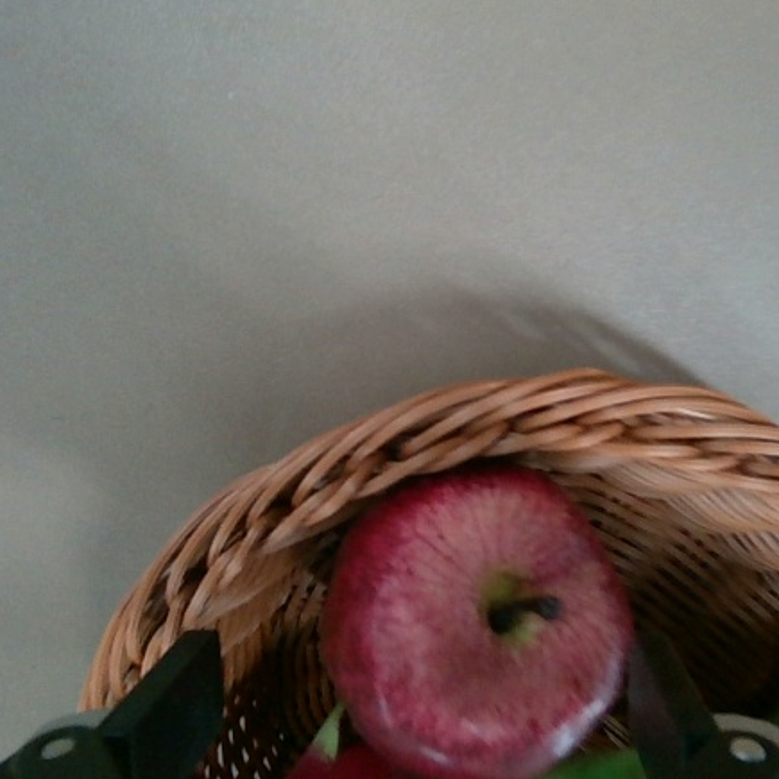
Looking at the apple, how wide is it? 68mm.
How much distance separates the camera from the apple? 148mm.
